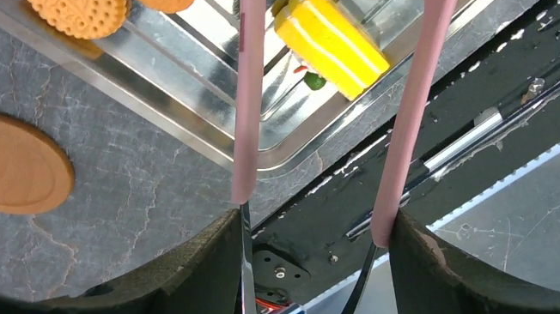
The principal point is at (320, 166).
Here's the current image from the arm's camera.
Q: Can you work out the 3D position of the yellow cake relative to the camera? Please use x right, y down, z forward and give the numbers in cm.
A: [-0.4, -7.6, 20.3]
